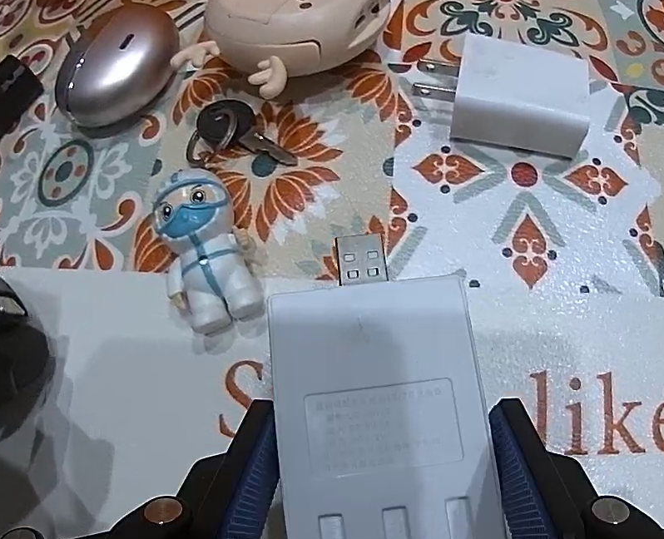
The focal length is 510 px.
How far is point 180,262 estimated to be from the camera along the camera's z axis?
0.508 ft

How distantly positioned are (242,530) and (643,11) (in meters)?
0.26

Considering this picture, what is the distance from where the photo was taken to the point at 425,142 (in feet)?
0.58

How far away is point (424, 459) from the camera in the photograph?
0.339 feet

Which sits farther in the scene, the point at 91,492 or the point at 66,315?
the point at 66,315

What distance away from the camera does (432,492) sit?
100mm

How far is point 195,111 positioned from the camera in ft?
0.65

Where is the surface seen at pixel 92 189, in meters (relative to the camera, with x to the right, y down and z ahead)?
(-0.097, -0.033, 0.191)

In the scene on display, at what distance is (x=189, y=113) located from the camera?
0.646ft

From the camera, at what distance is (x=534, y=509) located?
0.253ft

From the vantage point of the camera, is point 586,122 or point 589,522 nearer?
point 589,522

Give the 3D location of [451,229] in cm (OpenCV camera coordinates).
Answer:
(3.8, -1.3, 16.3)

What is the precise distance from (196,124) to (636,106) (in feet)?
0.56

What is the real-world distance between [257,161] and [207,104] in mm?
39

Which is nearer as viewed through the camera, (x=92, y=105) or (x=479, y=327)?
(x=479, y=327)

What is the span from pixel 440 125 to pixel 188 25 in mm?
133

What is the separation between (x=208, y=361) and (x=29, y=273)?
9.0 cm

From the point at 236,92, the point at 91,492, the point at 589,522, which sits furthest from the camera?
the point at 236,92

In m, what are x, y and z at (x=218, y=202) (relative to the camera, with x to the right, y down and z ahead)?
(-0.035, -0.020, 0.154)

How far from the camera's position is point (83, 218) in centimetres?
18.6

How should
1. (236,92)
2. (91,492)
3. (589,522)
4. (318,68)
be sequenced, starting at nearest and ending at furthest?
1. (589,522)
2. (91,492)
3. (318,68)
4. (236,92)

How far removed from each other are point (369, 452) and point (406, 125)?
120 mm

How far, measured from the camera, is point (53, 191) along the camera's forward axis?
0.632 ft
